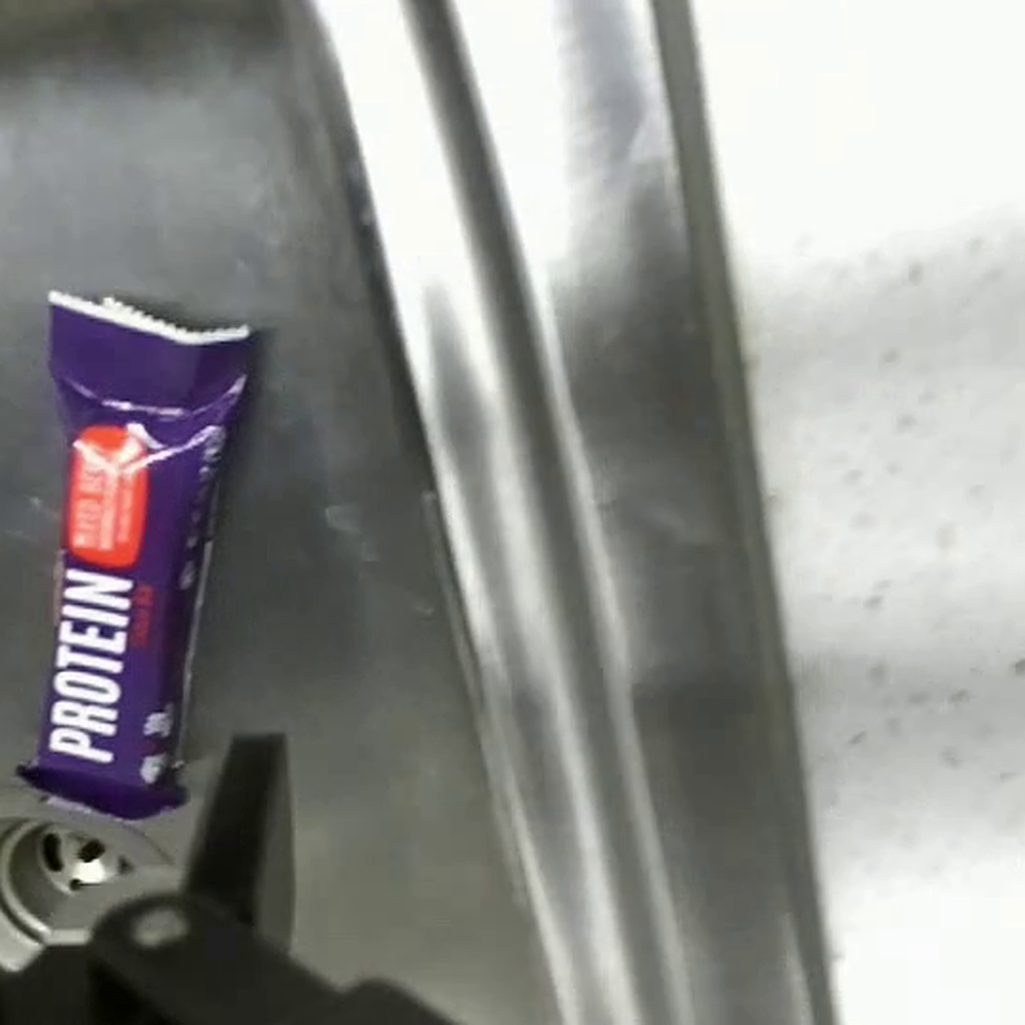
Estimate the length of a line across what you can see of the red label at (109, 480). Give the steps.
Real size ≈ 3.6 cm
Opposite edges: (101, 565), (115, 427)
Size in pixels = sqrt((115 - 101)^2 + (565 - 427)^2) = 139 px
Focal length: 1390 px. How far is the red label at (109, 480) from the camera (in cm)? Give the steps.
Distance = focal length * real size / size in pixels = 1390 * 3.6 / 139 = 36.0 cm
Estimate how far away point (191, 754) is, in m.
0.407
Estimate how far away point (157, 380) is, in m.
0.344
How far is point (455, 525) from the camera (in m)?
0.234
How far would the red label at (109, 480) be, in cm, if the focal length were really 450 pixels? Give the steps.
Distance = focal length * real size / size in pixels = 450 * 3.6 / 139 = 11.7 cm
